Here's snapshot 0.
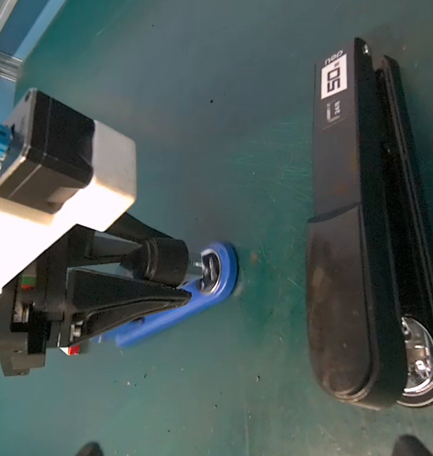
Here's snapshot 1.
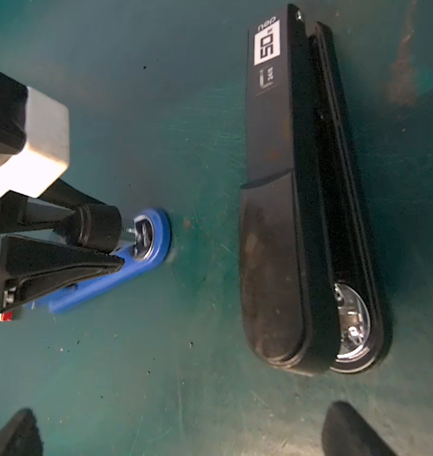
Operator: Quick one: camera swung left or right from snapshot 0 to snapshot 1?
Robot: right
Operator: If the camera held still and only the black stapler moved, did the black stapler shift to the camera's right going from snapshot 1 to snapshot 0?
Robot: yes
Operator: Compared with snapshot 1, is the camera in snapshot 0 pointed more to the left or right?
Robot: left
